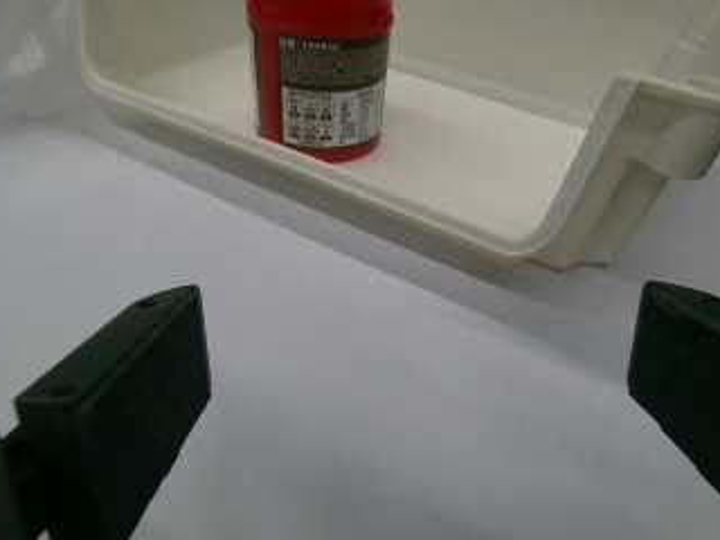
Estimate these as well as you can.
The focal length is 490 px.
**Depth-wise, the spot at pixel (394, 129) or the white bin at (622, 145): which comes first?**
The white bin at (622, 145).

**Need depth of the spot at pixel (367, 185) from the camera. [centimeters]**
18.5 cm.

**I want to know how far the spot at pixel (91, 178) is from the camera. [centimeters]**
22.0 cm.

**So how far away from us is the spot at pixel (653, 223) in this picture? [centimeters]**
23.2 cm.

